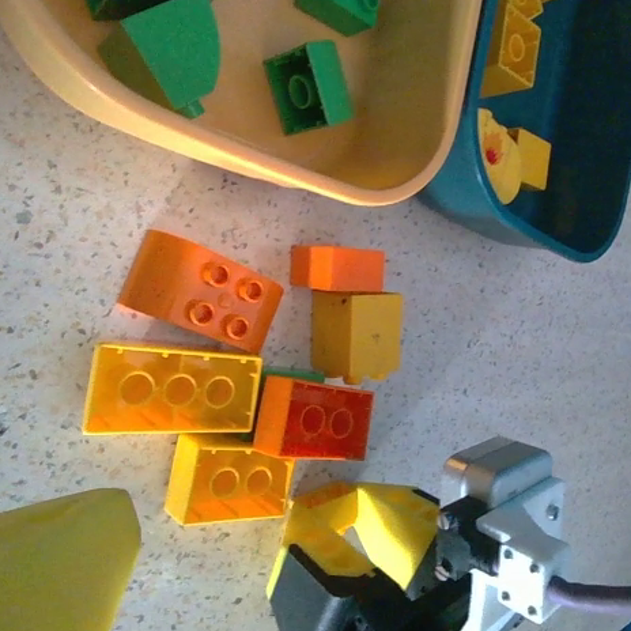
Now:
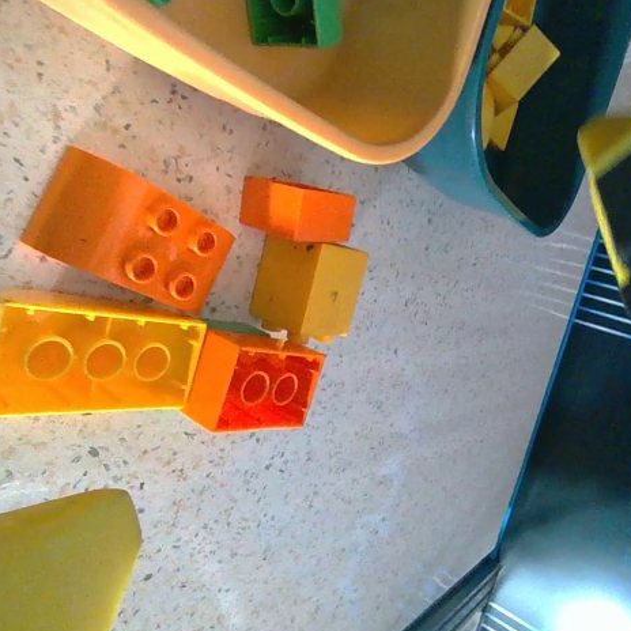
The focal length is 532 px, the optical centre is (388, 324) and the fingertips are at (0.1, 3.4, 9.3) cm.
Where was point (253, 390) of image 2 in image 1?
[311, 421]
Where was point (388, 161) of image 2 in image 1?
[395, 200]
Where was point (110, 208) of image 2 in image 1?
[176, 269]
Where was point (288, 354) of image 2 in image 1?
[339, 389]
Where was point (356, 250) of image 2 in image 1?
[392, 294]
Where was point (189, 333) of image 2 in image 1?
[248, 367]
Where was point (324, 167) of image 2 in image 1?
[363, 226]
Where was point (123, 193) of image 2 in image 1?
[184, 257]
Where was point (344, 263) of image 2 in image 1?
[381, 306]
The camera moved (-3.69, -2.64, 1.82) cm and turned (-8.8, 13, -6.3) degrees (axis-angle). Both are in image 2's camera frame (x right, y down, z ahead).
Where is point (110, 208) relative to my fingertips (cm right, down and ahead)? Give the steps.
Same point in image 1: (176, 269)
Lens distortion: small
Without the rotation = (176, 269) rotated by (8.8, -13, 6.3) degrees = (22, 137)
Disparity in x = 22 − 110 = -88 px
Pixels from centre = 22 − 388 = -366 px
Depth = (focal length × move right − pixels from centre × move ahead) ÷ disparity = (532 × (-3.69) − (-366) × 1.82) ÷ (-88) = (-1963.08 − (-666.12)) ÷ (-88) = -1296.96 ÷ (-88) = 14.7 cm
Right of the camera = (x − centre x) × depth ÷ focal length = (110 − 388) × 14.7 ÷ 532 = -7.7 cm
Down from the camera = (y − centre y) × depth ÷ focal length = (208 − 324) × 14.7 ÷ 532 = -3.2 cm
From the fingertips = (right, down, depth) − fingertips = (-7.7, -3.2, 14.7) − (0.1, 3.4, 9.3) = (-7.8, -6.6, 5.4) cm
Would the fingertips close on that exact spot? no
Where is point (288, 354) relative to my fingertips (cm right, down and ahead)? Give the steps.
Same point in image 1: (339, 389)
Lens distortion: small
Without the rotation = (339, 389) rotated by (8.8, -13, 6.3) degrees = (210, 295)
Disparity in x = 210 − 288 = -78 px
Pixels from centre = 210 − 388 = -178 px
Depth = (focal length × move right − pixels from centre × move ahead) ÷ disparity = (532 × (-3.69) − (-178) × 1.82) ÷ (-78) = (-1963.08 − (-323.96)) ÷ (-78) = -1639.12 ÷ (-78) = 21.0 cm
Right of the camera = (x − centre x) × depth ÷ focal length = (288 − 388) × 21.0 ÷ 532 = -3.9 cm
Down from the camera = (y − centre y) × depth ÷ focal length = (354 − 324) × 21.0 ÷ 532 = 1.2 cm
From the fingertips = (right, down, depth) − fingertips = (-3.9, 1.2, 21.0) − (0.1, 3.4, 9.3) = (-4.0, -2.2, 11.7) cm
Would the fingertips close on that exact spot? no
